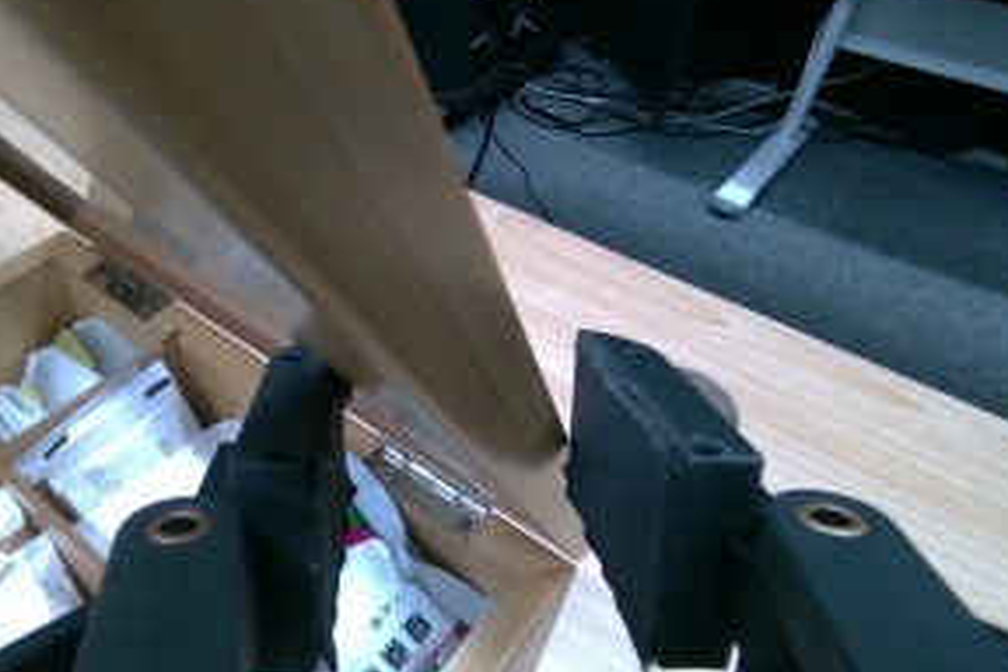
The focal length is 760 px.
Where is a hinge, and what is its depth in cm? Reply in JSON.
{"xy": [411, 481], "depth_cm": 22.1}
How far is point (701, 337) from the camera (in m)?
0.377
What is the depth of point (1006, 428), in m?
0.342
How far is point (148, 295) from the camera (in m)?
0.273
